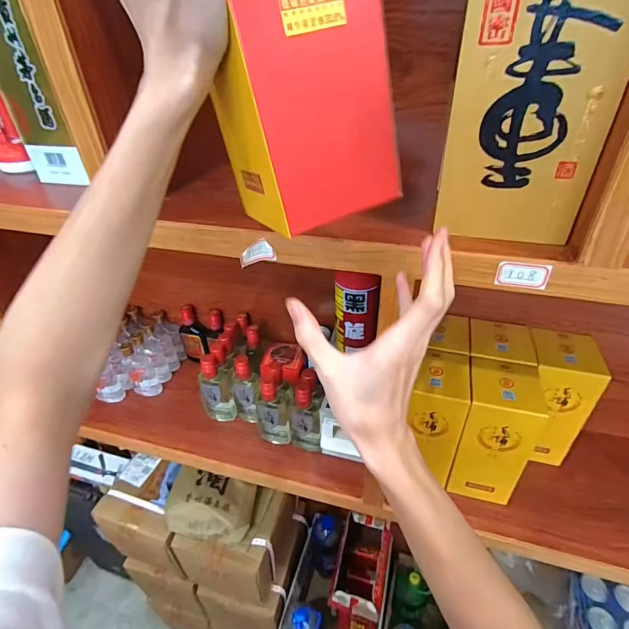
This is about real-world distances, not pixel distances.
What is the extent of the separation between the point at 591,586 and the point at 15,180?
54.97 inches

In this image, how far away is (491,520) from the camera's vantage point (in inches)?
25.73

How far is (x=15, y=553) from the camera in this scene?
0.654ft

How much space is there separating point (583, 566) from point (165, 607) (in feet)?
3.973

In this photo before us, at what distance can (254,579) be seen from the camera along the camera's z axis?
0.927 metres

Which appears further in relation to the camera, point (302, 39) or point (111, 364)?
point (111, 364)

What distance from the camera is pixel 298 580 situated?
46.51 inches

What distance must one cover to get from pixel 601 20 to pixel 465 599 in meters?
0.453

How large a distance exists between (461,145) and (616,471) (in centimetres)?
73.7

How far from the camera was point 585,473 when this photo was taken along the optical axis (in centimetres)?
71.1

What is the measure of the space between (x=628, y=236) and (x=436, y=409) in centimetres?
34.2

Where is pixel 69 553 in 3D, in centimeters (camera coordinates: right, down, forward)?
(-88.1, 85.7, 142.0)

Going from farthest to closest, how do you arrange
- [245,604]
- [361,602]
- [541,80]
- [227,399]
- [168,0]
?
[245,604] → [361,602] → [227,399] → [541,80] → [168,0]

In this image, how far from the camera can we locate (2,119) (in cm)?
55.1

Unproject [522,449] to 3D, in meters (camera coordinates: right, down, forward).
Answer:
(0.309, 0.201, 0.582)

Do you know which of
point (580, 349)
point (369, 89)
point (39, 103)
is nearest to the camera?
point (369, 89)

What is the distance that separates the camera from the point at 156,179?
0.258 metres

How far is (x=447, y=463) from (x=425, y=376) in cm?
15.8

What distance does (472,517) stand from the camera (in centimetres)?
66.3

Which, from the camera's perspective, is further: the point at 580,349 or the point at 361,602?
the point at 361,602

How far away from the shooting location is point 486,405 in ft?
1.773

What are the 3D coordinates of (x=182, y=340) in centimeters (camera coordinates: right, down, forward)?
(-31.5, 6.1, 93.2)

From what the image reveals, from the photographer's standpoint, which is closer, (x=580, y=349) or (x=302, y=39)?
(x=302, y=39)
